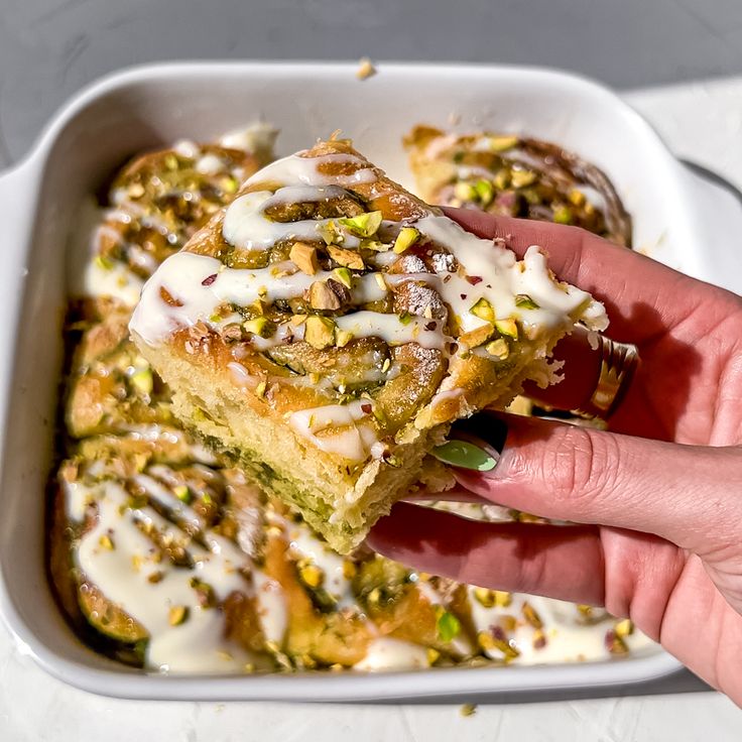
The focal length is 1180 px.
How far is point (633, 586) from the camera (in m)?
0.28
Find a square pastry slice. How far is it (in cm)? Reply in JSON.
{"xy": [344, 334], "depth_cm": 23.2}
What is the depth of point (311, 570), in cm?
29.5
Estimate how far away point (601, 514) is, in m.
0.24
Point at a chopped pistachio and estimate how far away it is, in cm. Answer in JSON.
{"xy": [363, 224], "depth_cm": 24.0}
